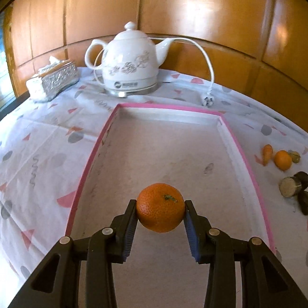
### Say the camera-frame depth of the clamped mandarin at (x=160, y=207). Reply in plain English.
Measured from the camera, the clamped mandarin at (x=160, y=207) is 9 cm away.

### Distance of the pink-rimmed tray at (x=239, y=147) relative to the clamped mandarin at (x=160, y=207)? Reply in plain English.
Going straight from the clamped mandarin at (x=160, y=207) to the pink-rimmed tray at (x=239, y=147) covers 15 cm.

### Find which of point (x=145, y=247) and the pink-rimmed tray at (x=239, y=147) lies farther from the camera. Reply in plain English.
Of point (x=145, y=247) and the pink-rimmed tray at (x=239, y=147), the one farther from the camera is the pink-rimmed tray at (x=239, y=147).

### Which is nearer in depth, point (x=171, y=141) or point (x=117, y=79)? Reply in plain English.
Looking at point (x=171, y=141) and point (x=117, y=79), the camera sits closer to point (x=171, y=141).

